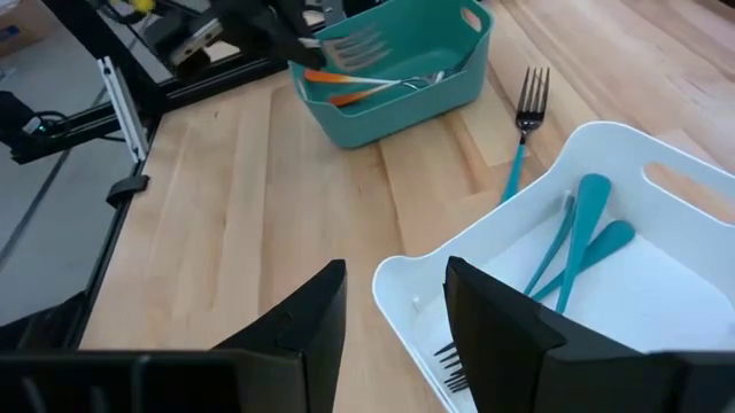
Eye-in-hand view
To reach the blue handle at (x=616, y=235) from the image centre, should the gripper move towards or away from the image's right edge? towards
Which way should the camera turn, right or left, for the blue handle at (x=616, y=235) to still be visible after whatever is at the centre of the current view has left the frame? right
